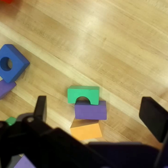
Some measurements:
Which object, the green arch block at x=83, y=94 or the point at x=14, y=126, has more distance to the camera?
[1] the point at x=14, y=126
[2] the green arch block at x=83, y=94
2
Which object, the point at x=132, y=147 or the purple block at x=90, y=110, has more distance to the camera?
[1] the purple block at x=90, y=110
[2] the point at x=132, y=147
1
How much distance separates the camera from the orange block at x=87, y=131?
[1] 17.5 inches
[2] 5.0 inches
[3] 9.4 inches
1
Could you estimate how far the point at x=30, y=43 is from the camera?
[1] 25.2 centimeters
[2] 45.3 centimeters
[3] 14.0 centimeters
2
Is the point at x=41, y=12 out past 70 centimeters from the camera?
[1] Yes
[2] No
2
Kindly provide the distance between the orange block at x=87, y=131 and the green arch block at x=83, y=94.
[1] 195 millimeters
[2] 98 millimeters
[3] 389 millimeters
2
